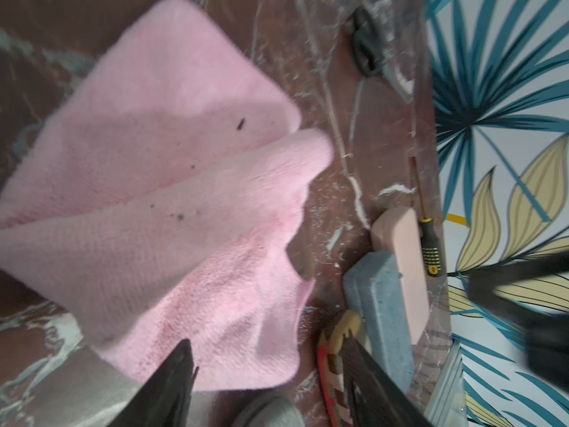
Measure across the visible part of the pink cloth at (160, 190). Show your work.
Real size ≈ 19.2 cm
Edge pixels: (57, 111), (305, 301)
Size in pixels = √((305 − 57)² + (301 − 111)²) = 312 px
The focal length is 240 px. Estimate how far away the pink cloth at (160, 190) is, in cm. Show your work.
Distance from the camera = focal length × real size / size in pixels = 240 × 19.2 / 312 = 14.8 cm
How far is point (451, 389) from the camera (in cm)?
51.4
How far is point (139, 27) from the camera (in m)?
0.128
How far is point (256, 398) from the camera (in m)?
0.183
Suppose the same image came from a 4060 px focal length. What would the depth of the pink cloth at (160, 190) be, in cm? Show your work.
Distance from the camera = focal length × real size / size in pixels = 4060 × 19.2 / 312 = 249.8 cm
